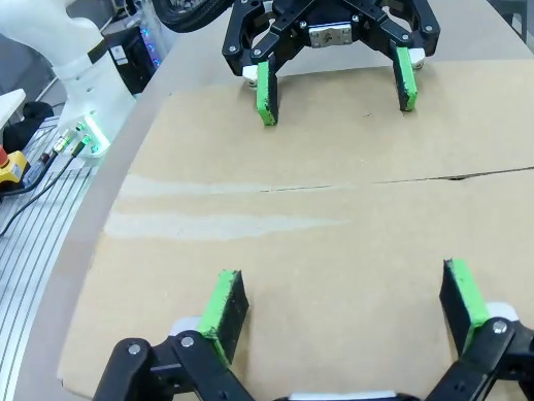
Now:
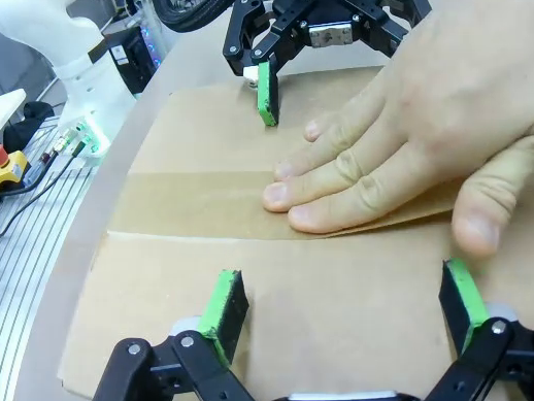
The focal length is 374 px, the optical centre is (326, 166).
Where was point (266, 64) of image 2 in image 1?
[265, 63]
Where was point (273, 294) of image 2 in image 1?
[271, 292]
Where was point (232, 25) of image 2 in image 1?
[232, 25]
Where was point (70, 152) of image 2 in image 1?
[70, 152]
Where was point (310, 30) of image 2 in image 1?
[310, 30]
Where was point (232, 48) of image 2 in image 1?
[231, 48]
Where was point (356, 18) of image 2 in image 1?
[355, 18]
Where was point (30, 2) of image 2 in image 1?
[30, 2]
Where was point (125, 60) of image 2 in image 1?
[124, 60]
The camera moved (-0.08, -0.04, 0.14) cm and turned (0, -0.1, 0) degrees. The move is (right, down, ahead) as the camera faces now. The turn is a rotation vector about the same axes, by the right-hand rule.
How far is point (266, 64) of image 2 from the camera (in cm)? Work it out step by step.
Match in image 1: (265, 63)
Lens distortion: small
Corrected for the turn = (265, 63) rotated by (0, 0.1, 0) degrees = (266, 63)
Shift in y = 63 - 64 = -1 px, too small to triangulate
Depth by eye: about 24.8 cm
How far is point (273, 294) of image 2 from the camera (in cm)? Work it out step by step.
Match in image 1: (271, 292)
Lens distortion: too large to triangulate
Depth by eye: about 16.6 cm
